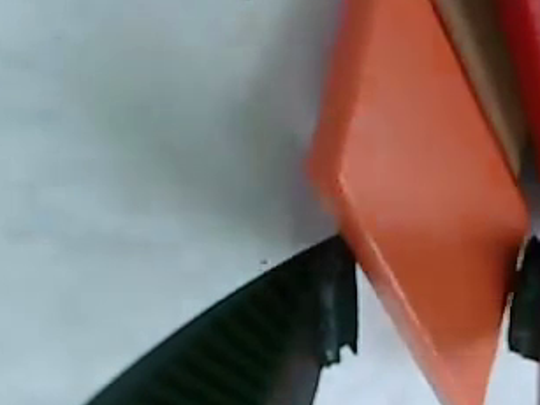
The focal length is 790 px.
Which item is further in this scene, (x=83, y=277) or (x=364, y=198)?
(x=83, y=277)

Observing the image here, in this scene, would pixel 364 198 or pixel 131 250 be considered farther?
pixel 131 250

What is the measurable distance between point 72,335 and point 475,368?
62 mm

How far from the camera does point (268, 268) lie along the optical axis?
0.127 meters

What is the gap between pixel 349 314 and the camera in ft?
0.395

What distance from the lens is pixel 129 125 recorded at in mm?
117

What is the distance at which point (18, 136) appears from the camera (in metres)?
0.118

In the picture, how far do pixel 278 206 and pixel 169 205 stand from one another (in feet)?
0.053

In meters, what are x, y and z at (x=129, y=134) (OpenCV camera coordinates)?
(-0.020, -0.010, 0.118)

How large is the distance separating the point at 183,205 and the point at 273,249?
15 millimetres

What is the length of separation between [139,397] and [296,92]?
0.046m

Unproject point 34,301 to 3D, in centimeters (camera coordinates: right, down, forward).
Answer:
(-3.5, 1.5, 12.9)

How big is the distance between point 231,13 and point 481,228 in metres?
0.046

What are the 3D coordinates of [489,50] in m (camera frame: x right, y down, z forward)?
(0.029, -0.020, 0.103)

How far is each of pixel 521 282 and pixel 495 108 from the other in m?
0.025

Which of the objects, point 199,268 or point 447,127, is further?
point 199,268

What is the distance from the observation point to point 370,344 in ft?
0.437

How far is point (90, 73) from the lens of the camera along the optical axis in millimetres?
114

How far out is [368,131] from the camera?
3.95 inches

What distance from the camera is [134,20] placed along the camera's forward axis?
0.362 ft

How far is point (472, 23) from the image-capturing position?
101 millimetres
